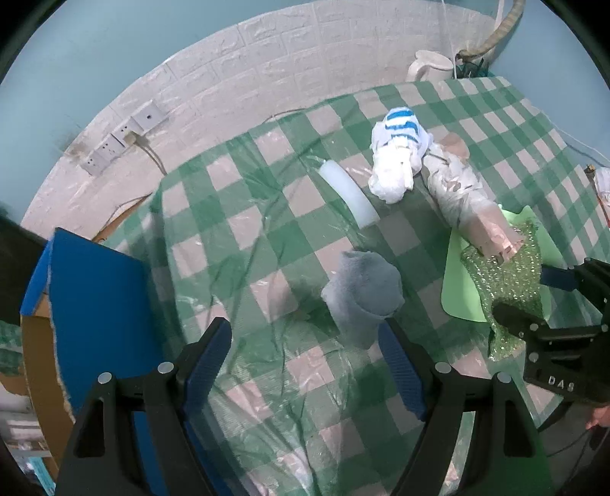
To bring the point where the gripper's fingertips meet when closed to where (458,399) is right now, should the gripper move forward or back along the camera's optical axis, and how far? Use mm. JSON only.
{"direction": "back", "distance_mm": 79}

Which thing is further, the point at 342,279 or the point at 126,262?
the point at 126,262

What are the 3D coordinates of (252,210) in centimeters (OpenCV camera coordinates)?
(-4.6, -4.2, 20.3)

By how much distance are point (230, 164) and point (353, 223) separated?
0.439ft

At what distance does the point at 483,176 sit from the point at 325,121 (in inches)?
7.17

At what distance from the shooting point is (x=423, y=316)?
0.164m

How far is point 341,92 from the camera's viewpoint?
25.10 inches

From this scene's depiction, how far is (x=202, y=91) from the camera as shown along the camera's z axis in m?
0.476

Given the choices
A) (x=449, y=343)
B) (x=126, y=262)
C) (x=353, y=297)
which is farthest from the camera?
(x=126, y=262)

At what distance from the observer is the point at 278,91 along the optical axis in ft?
1.879

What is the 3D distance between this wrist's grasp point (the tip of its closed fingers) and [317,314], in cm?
4.5

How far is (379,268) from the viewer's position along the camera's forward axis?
0.434 feet

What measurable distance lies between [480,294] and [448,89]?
0.262 metres

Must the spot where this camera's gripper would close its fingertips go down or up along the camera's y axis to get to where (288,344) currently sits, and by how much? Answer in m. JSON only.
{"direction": "down", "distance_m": 0.030}

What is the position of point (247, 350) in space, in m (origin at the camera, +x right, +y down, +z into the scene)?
(-0.042, 0.070, 0.165)

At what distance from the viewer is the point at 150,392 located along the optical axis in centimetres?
5.4

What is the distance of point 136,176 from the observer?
621 millimetres

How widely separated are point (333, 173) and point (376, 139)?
50 millimetres

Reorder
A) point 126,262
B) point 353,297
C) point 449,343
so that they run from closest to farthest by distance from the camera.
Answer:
point 353,297
point 449,343
point 126,262

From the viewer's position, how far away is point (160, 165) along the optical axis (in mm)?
637

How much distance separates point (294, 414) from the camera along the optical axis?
0.481 ft

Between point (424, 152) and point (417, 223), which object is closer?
point (424, 152)

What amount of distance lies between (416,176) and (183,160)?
738 millimetres

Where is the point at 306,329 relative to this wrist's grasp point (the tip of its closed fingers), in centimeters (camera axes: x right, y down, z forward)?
(0.3, 2.0, 3.9)

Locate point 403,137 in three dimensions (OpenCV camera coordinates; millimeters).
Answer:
(82, -97, 161)

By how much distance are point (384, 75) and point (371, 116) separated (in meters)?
0.647

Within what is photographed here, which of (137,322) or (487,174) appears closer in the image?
(137,322)
